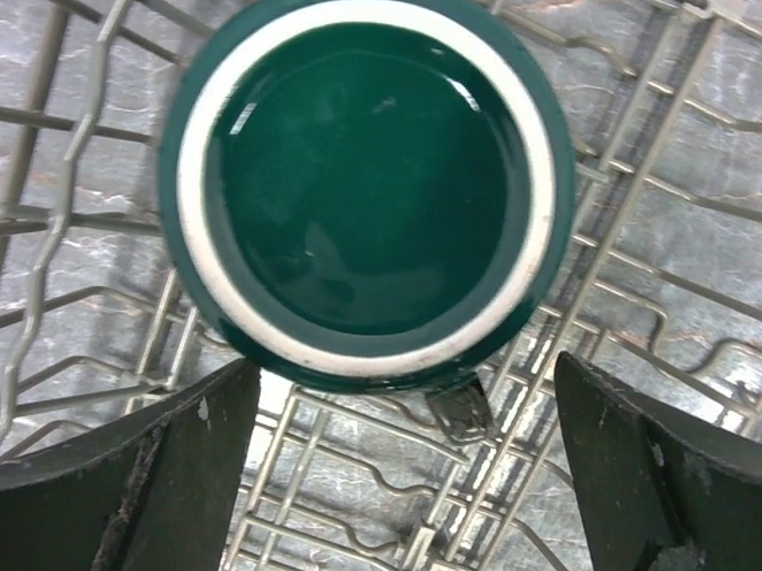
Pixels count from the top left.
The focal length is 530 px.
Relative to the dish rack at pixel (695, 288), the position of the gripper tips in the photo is lower.
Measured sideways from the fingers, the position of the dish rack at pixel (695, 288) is 10 centimeters right.
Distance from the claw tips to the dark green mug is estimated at 6 centimeters.
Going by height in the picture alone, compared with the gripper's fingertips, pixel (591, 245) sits higher.
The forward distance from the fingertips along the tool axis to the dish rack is 4 centimeters.
